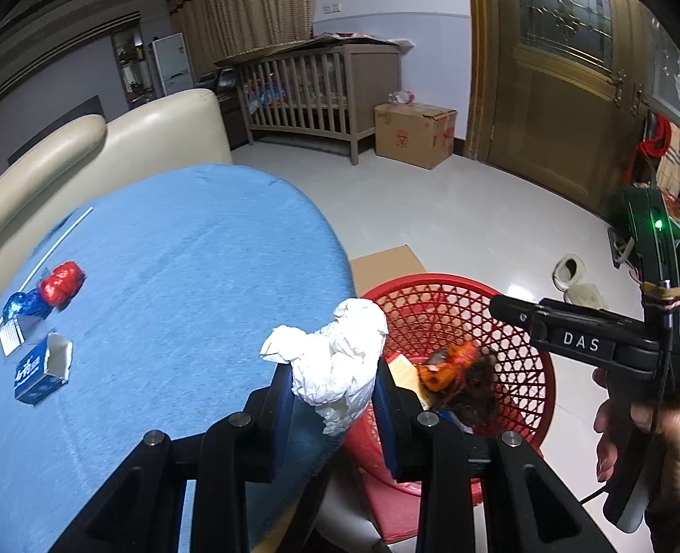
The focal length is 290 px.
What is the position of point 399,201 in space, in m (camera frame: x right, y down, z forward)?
(0.335, -0.422, 1.541)

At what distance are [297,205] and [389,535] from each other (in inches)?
17.04

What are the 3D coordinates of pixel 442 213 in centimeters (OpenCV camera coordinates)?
(55.4, -34.3, 144.7)

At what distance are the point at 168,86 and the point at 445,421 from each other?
4937 millimetres

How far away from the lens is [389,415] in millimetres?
80

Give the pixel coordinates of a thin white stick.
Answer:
[37, 266]

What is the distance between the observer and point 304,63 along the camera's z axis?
153.1 cm

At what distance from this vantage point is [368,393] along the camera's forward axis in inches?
3.86

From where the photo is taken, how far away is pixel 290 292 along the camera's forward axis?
0.260 metres

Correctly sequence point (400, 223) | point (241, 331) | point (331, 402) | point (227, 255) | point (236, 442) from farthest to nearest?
1. point (400, 223)
2. point (227, 255)
3. point (241, 331)
4. point (331, 402)
5. point (236, 442)

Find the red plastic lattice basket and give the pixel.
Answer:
(460, 309)

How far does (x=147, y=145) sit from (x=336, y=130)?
1.468 metres

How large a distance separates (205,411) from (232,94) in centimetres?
291.6

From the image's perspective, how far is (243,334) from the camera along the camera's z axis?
22.9cm

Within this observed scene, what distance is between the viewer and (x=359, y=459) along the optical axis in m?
0.194

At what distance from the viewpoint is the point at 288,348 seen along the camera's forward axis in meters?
0.102

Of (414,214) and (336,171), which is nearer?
(414,214)

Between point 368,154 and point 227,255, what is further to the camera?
point 368,154

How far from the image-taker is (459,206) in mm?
1492
